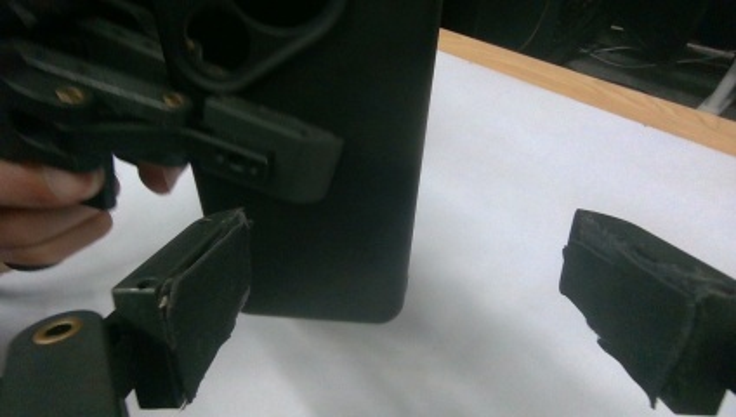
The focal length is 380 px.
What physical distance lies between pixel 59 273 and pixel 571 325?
353mm

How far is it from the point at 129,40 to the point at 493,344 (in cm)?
22.6

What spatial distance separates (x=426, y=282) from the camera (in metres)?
0.252

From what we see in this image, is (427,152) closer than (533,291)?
No

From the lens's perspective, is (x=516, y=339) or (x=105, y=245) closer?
(x=516, y=339)

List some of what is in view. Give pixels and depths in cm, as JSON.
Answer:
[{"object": "case", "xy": [348, 164], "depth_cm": 14.2}]

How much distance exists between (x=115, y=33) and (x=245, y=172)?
6.8 cm

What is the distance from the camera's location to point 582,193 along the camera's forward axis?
297mm

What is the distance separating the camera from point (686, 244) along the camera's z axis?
0.258 meters

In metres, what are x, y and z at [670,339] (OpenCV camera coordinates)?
(0.049, 0.021, 0.060)

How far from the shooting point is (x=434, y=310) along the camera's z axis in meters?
0.238

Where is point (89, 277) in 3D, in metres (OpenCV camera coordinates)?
(-0.201, 0.050, 0.271)

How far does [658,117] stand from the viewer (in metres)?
0.392

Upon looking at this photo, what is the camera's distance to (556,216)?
28.2 centimetres

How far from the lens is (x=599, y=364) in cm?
20.8

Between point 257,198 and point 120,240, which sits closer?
point 257,198

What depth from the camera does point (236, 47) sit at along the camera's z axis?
125 mm

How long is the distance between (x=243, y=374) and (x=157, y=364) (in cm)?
17.6
